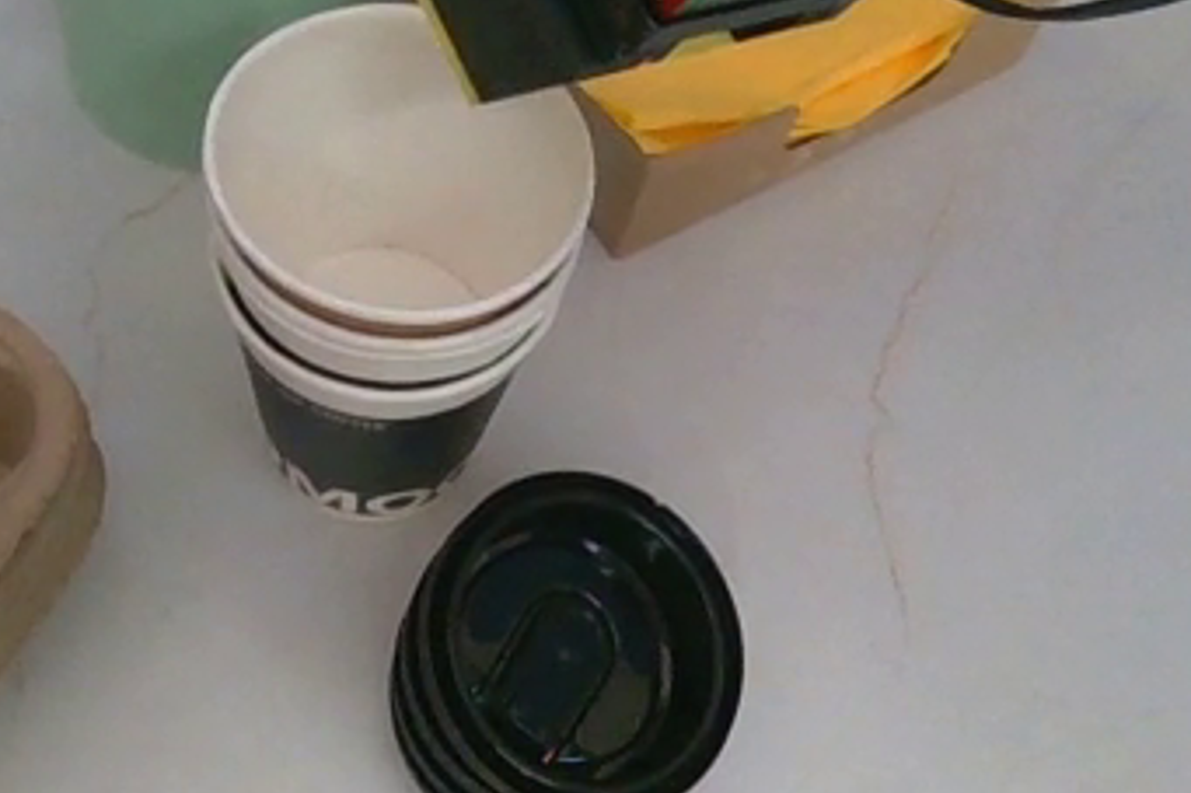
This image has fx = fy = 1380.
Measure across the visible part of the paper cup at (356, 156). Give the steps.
Actual size: about 8.7 cm
Endpoints: (228, 81), (553, 272)
Apparent size = sqrt((553 - 228)^2 + (272 - 81)^2) = 377 px
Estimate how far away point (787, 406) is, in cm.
46.3
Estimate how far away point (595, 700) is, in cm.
36.5
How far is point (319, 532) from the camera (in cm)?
41.7
